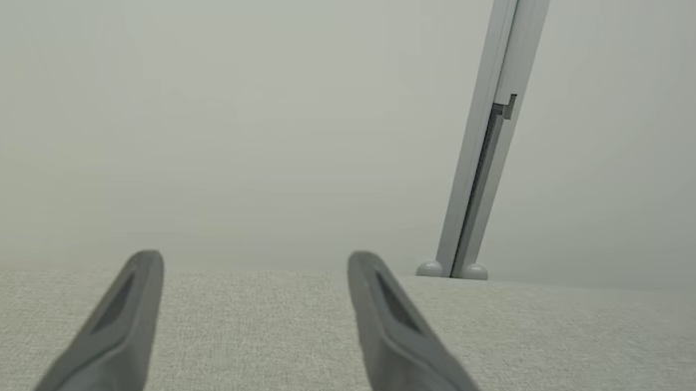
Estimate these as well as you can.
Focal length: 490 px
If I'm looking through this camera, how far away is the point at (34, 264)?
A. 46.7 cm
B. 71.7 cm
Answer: B
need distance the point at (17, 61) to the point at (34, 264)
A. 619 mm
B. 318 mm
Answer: B
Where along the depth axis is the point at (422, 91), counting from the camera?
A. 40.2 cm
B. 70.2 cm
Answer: B
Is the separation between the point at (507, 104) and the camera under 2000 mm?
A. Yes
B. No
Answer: A
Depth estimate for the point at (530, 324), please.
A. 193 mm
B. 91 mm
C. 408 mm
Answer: C
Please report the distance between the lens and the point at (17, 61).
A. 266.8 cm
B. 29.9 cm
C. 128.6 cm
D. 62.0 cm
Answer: D
